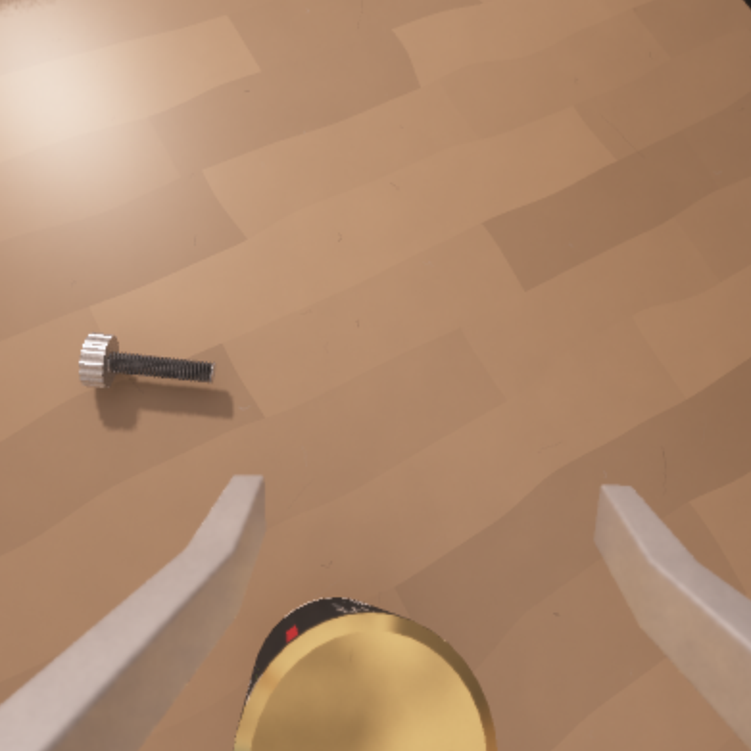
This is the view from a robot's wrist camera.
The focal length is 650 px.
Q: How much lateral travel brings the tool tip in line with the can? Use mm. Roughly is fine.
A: 15 mm to the left.
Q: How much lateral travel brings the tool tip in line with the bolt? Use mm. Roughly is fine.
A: 130 mm to the left.
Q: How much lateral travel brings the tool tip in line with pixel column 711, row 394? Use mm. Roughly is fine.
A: 161 mm to the right.
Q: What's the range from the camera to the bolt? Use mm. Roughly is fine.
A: Roughly 285 mm.
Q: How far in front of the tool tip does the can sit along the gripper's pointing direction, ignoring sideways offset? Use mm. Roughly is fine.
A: Roughly 15 mm.
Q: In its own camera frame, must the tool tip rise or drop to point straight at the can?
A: Down.
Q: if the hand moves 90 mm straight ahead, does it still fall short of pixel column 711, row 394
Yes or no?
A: Yes.
